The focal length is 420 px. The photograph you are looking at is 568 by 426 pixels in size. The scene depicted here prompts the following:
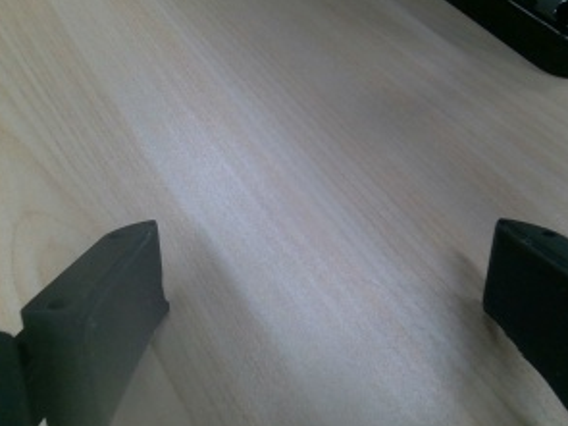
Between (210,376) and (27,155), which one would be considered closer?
(210,376)

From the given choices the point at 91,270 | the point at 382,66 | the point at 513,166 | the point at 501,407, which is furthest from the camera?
the point at 382,66

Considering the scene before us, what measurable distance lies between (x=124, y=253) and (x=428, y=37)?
0.429 ft

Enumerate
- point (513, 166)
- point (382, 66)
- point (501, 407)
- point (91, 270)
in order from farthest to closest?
point (382, 66) > point (513, 166) > point (501, 407) > point (91, 270)

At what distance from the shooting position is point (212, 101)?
0.449ft

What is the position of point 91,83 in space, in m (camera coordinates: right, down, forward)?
(-0.065, -0.044, 0.142)

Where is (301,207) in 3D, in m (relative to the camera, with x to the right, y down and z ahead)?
(0.005, -0.002, 0.116)

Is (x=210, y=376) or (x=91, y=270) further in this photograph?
(x=210, y=376)

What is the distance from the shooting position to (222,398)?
92 mm

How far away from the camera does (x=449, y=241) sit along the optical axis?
0.110 m

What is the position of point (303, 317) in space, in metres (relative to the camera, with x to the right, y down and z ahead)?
(0.005, 0.025, 0.101)

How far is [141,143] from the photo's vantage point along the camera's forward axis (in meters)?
0.129

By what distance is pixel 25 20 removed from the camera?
0.160 m

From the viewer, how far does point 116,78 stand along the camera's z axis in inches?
5.63

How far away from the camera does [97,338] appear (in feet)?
0.194

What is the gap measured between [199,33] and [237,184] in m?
0.068

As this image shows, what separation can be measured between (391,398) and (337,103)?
0.289 ft

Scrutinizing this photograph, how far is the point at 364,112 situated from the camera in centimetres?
13.3

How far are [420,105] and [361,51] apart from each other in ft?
0.100

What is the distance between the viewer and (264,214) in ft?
0.378

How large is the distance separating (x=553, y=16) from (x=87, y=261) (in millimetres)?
153

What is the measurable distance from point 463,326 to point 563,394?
1.13 inches
